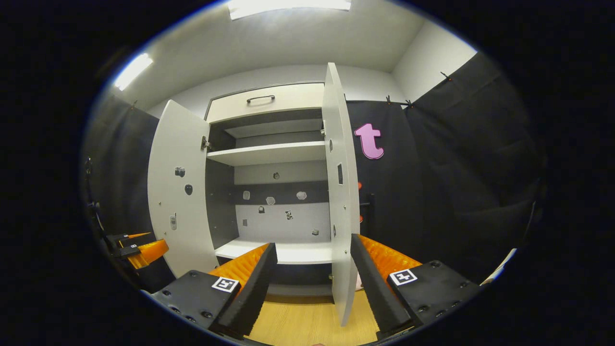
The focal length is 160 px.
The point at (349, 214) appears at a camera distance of 24 cm.
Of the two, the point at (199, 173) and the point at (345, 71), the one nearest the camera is the point at (199, 173).
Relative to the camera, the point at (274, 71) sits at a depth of 187 cm.
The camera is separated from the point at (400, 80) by 152 cm.
